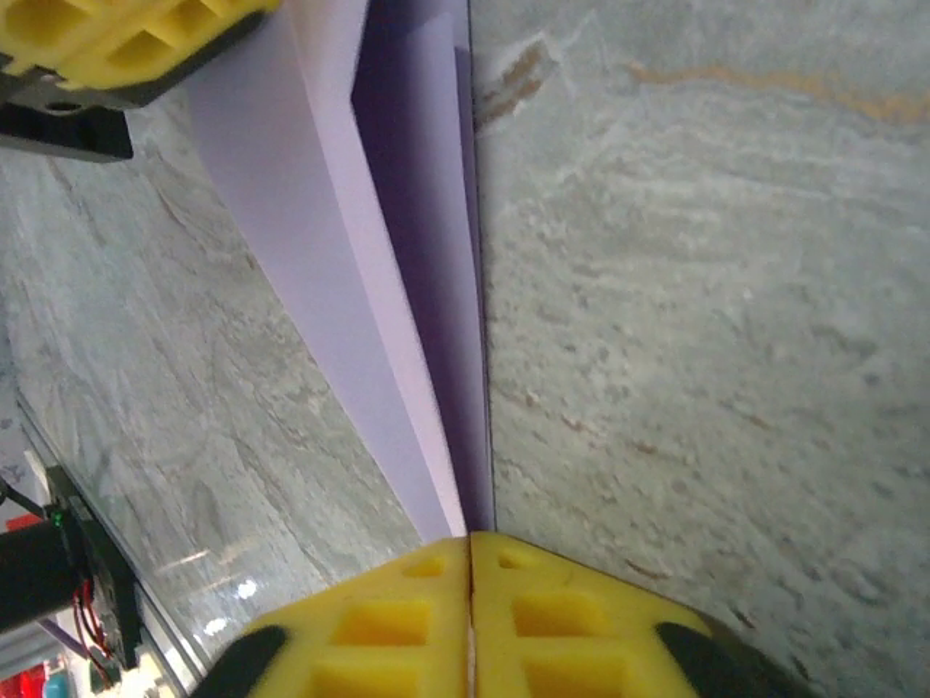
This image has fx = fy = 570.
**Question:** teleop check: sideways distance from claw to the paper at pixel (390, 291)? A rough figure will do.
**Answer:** Left by 15 mm.

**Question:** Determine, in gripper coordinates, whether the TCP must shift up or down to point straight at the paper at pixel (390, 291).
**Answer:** Up.

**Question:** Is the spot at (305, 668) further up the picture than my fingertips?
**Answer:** No.

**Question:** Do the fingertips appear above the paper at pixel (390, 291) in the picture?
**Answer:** No.

